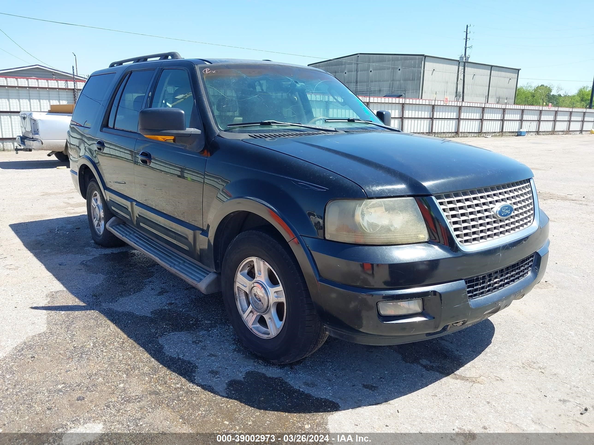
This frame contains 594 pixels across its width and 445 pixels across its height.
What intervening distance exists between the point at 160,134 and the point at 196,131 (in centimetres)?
25

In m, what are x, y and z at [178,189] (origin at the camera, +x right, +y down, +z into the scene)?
(-0.92, -0.25, 3.57)

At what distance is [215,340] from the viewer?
332 centimetres

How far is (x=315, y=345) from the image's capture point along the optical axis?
8.92 feet

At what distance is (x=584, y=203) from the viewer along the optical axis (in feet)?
27.7

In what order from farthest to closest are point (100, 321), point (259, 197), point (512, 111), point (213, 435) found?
1. point (512, 111)
2. point (100, 321)
3. point (259, 197)
4. point (213, 435)

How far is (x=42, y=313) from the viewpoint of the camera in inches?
147

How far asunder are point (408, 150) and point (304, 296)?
47.3 inches

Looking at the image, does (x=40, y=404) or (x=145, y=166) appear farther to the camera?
(x=145, y=166)

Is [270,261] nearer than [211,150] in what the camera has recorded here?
Yes

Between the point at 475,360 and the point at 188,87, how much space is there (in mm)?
2895

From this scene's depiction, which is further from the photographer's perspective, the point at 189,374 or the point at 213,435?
the point at 189,374

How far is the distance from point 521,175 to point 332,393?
1846 mm

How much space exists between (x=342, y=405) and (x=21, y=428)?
169cm

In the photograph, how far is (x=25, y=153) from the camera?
52.9 ft

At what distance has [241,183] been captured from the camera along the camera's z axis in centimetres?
292

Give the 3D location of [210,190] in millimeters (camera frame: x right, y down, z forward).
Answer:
(-603, -220, 3205)

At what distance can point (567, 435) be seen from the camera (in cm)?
236

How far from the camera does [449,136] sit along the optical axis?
29.6 meters

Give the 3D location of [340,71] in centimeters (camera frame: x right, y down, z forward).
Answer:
(539, -1888, 5750)

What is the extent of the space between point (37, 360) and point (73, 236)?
133 inches

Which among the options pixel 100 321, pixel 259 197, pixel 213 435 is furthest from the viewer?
pixel 100 321

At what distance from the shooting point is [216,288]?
3.32m
